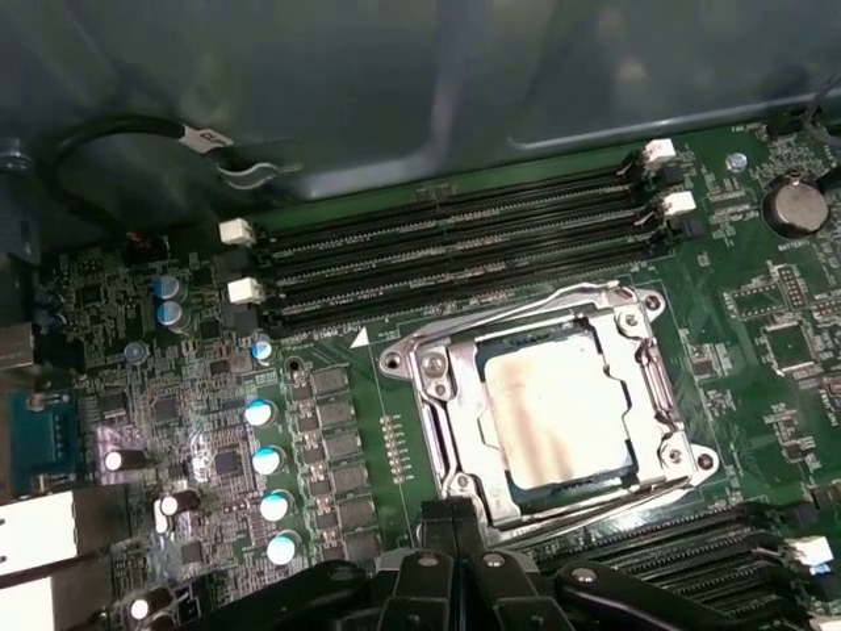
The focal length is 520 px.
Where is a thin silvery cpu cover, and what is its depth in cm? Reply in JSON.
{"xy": [526, 317], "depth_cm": 17.9}
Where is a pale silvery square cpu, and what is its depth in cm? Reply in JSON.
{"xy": [559, 408], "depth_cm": 16.6}
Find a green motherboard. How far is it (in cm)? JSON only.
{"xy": [774, 330], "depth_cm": 18.5}
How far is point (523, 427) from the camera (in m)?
0.17
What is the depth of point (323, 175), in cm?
18.1
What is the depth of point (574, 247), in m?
0.19
